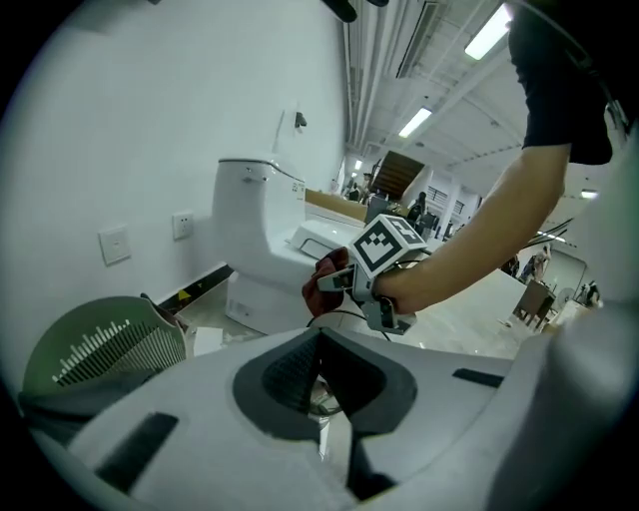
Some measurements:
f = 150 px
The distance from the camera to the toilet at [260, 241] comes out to 385 millimeters.
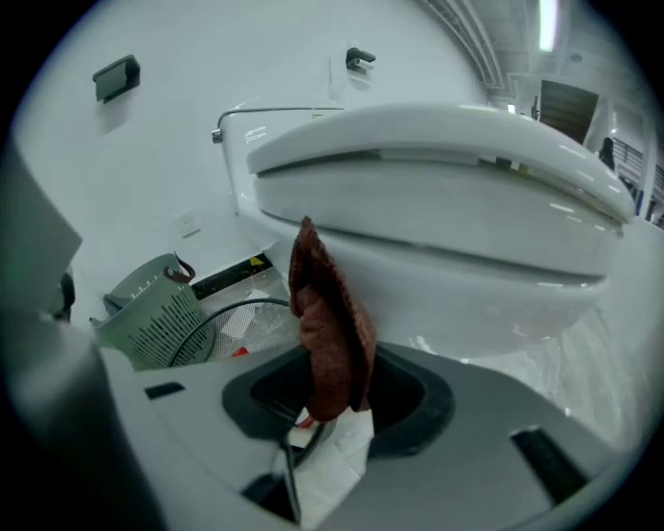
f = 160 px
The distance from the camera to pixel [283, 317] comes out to 532 millimeters.
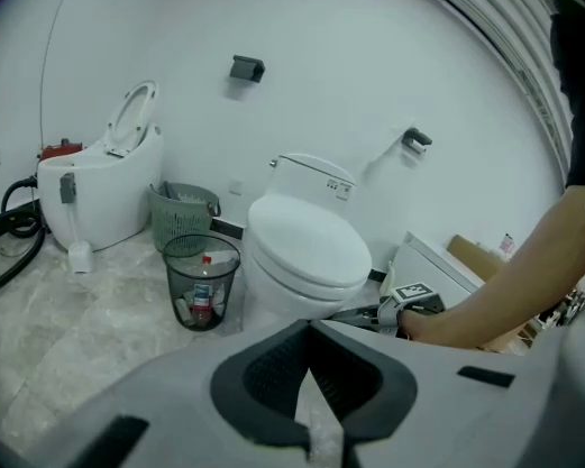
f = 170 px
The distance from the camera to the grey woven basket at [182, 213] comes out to 711 millimeters.
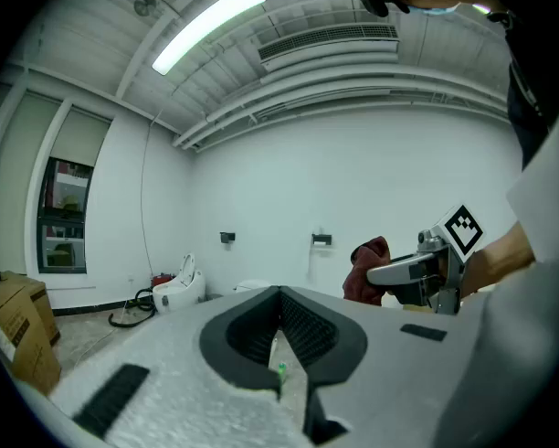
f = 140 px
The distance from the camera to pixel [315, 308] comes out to 74 millimeters.
